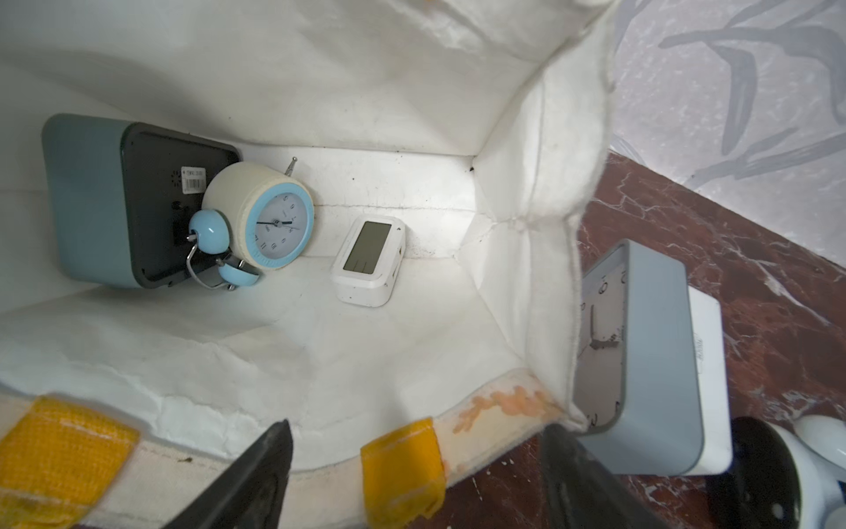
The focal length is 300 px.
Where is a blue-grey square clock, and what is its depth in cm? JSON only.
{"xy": [91, 197], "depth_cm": 16.8}
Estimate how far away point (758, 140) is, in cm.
39.2
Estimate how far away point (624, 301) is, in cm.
20.0
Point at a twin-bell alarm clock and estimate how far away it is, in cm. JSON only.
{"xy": [269, 219], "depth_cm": 25.3}
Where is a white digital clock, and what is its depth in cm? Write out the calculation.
Location: (369, 258)
Endpoints: (355, 303), (381, 216)
Apparent span = √((381 - 355)² + (303 - 216)²) = 91 px
Actual span ≈ 8.9 cm
Distance = focal length · actual span / apparent span = 300 · 8.9 / 91 = 29.3 cm
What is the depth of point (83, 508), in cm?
11.1
